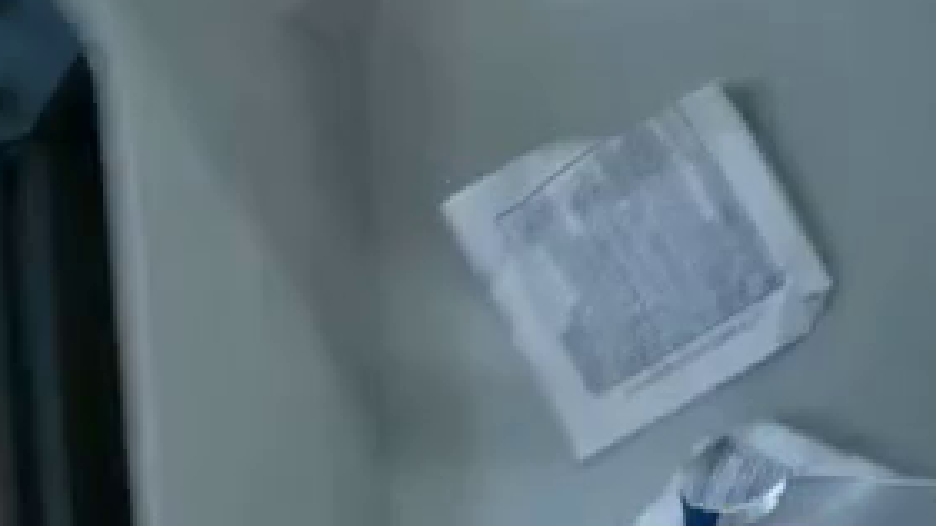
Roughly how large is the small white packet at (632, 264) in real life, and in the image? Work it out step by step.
Physical size ≈ 5.0 cm
Edge pixels: (512, 331), (777, 184)
Size in the image = √((777 - 512)² + (331 - 184)²) = 303 px
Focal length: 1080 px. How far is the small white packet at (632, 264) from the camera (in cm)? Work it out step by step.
Depth = focal length × physical size / size in the image = 1080 × 5.0 / 303 = 17.8 cm
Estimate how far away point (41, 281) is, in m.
0.199
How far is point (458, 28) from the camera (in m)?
0.187
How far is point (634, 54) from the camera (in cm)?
17.6
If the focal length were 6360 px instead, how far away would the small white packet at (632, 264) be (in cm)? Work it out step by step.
Depth = focal length × physical size / size in the image = 6360 × 5.0 / 303 = 105.0 cm
